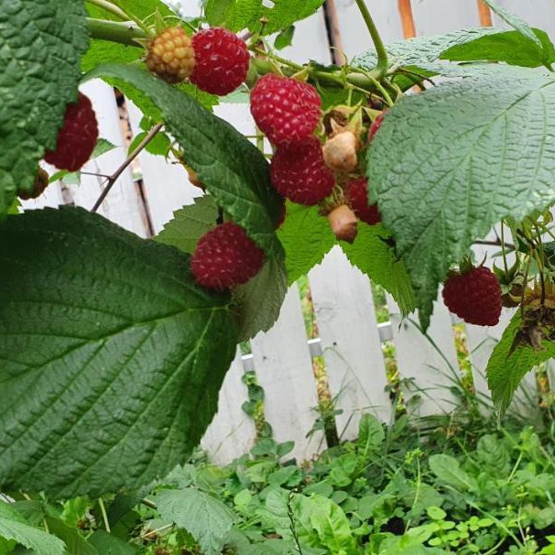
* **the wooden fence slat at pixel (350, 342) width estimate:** 4 inches
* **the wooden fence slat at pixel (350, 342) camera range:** 82 inches
